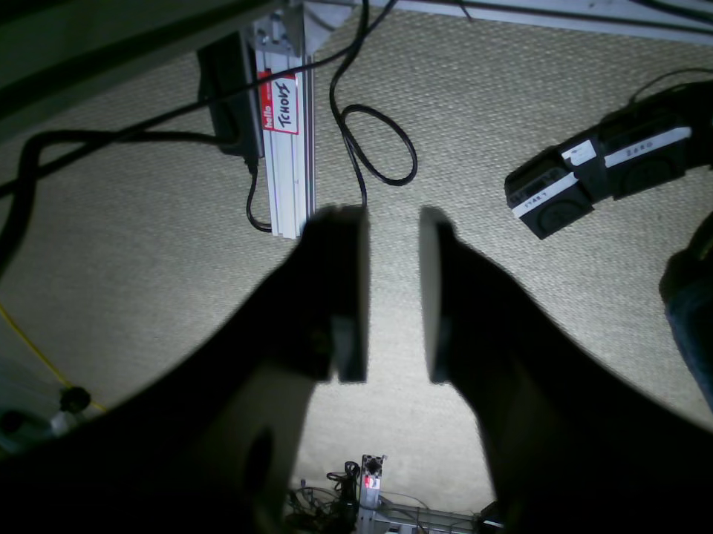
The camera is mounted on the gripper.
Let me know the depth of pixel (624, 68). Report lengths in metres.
0.656m or so.
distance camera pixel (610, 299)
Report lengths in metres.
Looks like 0.915m.
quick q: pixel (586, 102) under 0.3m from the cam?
No.
